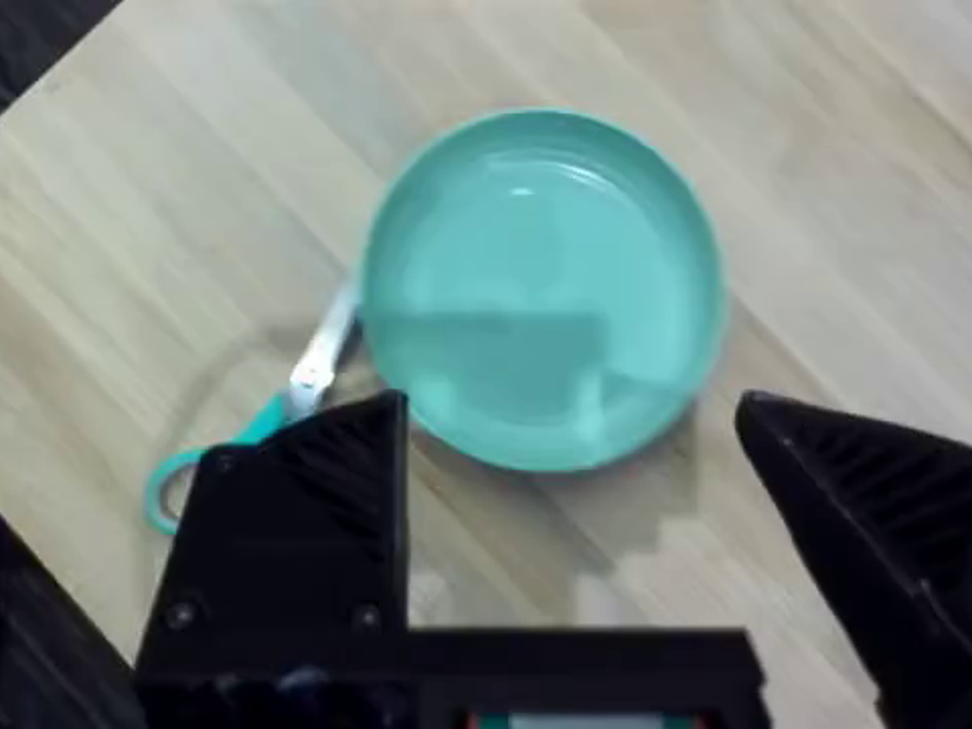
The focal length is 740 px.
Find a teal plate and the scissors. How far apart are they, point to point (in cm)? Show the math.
Teal plate: at (543, 284), depth ≈ 38.7 cm
Scissors: at (280, 406), depth ≈ 38.5 cm
Gap across the image ≈ 15.2 cm
Depth gap = 38.7 − 38.5 = 0.2 cm
Total distance = √(gap across the image² + depth gap²) = √(15.2² + 0.2²) = 15.2 cm
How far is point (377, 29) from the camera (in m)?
0.41
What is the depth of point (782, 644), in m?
0.36
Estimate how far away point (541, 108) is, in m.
0.37
